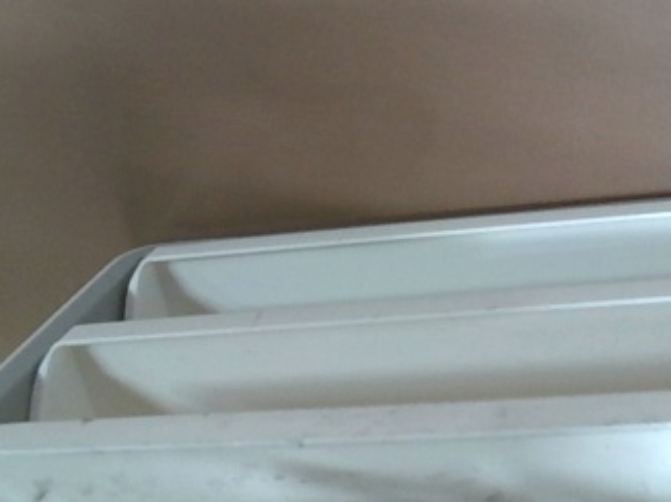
What distance is the surface at (338, 130) from the camera at?
Answer:
301 mm.
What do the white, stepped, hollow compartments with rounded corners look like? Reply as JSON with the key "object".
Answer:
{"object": "open drawers"}
Given the surface at (513, 231) and the drawer @ (457, 447), return the one farther from the camera.
Answer:
The surface at (513, 231).
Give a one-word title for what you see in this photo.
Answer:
Drawers
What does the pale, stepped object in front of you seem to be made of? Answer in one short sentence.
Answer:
It seems to be made of white plastic or painted metal.
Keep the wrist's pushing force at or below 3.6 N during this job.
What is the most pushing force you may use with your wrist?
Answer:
3.6 N
